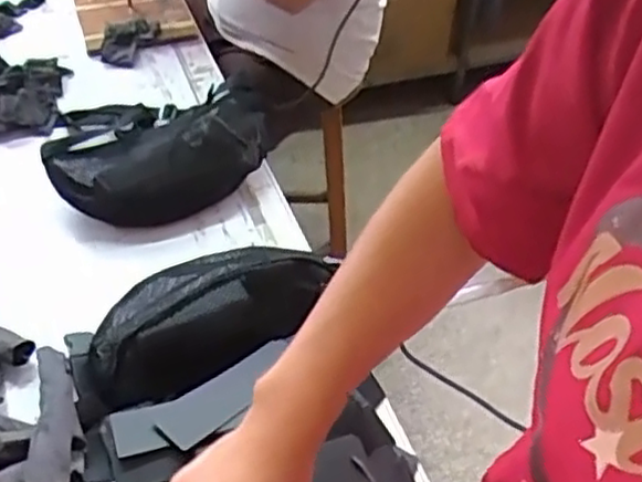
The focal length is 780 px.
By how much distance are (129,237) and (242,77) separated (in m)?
0.262

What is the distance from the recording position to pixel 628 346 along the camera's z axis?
0.951 ft

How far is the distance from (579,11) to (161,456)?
48.1 cm

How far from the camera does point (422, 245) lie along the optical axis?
1.682ft

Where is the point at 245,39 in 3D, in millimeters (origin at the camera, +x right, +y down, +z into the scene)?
(-123, -329, 1267)

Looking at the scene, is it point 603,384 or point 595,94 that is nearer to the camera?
point 603,384

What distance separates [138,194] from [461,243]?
0.542m

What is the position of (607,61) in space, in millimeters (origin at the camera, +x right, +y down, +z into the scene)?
(122, -76, 338)

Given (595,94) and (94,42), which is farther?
(94,42)

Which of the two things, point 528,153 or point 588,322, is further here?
point 528,153

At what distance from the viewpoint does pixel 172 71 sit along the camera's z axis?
1.234m

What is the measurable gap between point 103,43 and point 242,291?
2.124 feet

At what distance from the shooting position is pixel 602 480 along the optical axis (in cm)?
29.2

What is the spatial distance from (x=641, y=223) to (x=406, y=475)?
0.461m

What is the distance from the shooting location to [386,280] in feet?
1.669

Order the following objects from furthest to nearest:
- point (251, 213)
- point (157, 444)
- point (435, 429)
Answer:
point (435, 429) → point (251, 213) → point (157, 444)

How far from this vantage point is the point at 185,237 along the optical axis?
959 mm

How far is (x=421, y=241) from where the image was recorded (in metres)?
0.513

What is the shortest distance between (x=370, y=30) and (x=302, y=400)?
39.02 inches

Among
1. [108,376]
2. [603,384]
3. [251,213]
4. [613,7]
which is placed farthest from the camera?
[251,213]

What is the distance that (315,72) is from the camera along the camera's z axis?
124.7cm

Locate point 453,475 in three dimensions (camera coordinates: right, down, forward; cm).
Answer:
(26.7, 47.4, 158.8)

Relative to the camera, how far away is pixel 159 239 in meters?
0.950
